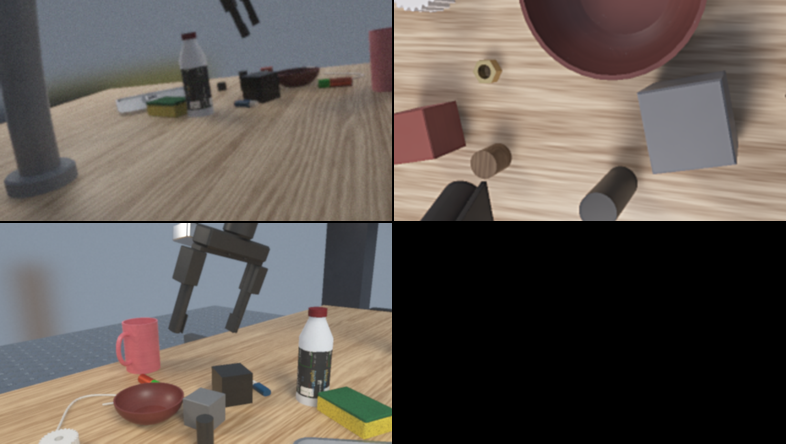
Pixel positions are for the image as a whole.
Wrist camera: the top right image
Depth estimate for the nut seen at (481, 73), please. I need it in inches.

12.5

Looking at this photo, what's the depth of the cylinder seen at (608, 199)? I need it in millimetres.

251

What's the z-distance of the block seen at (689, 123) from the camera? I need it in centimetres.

22.9

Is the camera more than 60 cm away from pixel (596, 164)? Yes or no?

No

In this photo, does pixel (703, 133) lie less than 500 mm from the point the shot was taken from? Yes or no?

Yes

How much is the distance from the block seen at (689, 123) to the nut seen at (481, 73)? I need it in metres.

0.161

